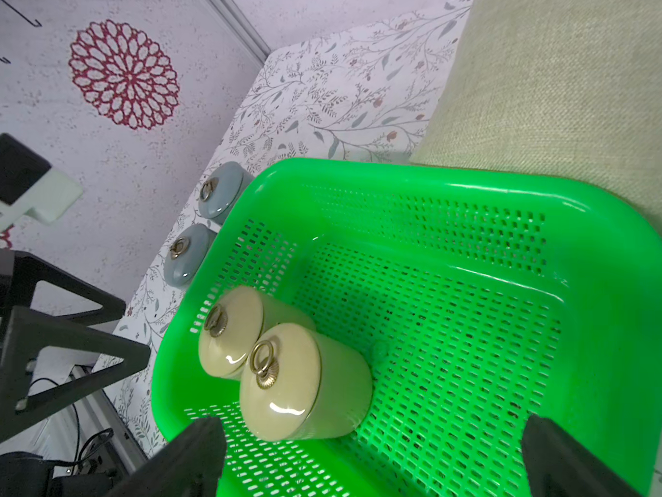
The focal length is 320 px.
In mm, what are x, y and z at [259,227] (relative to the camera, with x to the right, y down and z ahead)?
(-81, -22, 396)

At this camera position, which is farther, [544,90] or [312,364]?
[312,364]

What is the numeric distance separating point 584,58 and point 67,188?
0.319m

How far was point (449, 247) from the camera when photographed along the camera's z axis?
11.30 inches

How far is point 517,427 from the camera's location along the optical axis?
0.221 m

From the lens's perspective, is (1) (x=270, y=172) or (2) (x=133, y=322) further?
(2) (x=133, y=322)

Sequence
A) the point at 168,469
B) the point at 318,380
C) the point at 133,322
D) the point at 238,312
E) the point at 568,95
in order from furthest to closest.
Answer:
the point at 133,322 > the point at 238,312 > the point at 318,380 > the point at 568,95 > the point at 168,469

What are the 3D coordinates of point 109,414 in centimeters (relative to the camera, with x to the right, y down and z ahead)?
(-33.7, 24.1, 54.8)

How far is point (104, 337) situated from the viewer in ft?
0.751

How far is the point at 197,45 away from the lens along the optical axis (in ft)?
2.461

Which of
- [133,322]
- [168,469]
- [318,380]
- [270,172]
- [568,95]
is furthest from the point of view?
[133,322]

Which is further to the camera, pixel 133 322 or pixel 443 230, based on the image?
pixel 133 322

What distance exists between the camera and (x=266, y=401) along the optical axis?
0.245 metres

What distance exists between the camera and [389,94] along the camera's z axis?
47.3cm

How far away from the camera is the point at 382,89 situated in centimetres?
48.8

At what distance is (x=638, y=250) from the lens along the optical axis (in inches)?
5.68

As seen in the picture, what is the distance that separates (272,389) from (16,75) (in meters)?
0.667

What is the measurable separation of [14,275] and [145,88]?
592 millimetres

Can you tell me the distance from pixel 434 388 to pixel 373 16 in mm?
615

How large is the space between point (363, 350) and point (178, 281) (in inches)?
9.67

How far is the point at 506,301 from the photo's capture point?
26.0cm

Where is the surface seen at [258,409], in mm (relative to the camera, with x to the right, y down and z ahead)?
(-52, 111, 248)

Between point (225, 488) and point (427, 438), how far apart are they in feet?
0.505
